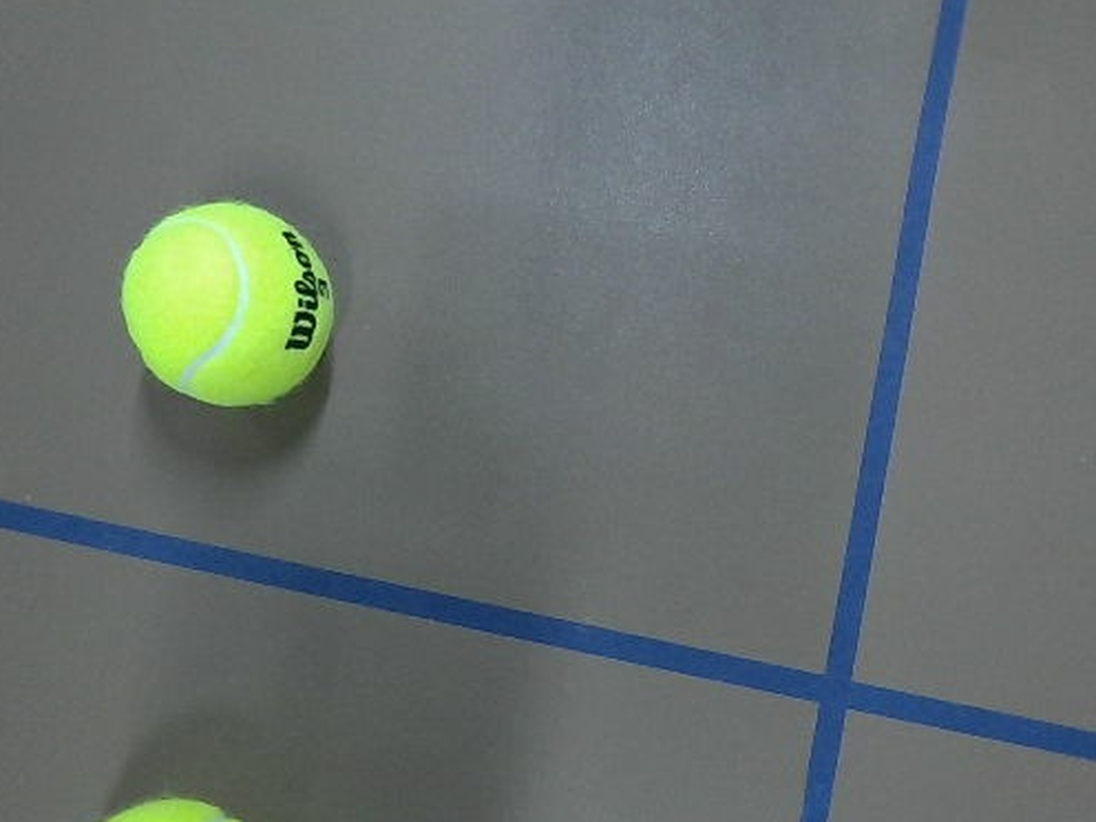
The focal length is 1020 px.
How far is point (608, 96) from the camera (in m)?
0.402
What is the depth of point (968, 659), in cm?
37.2
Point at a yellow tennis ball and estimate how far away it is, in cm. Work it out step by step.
Location: (226, 288)
Endpoints: (134, 257), (321, 350)
Size in pixels = √((321 - 134)² + (350 - 257)²) = 209 px
True size ≈ 6.6 cm
Depth = focal length × true size / size in pixels = 1020 × 6.6 / 209 = 32.2 cm
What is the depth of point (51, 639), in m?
0.366
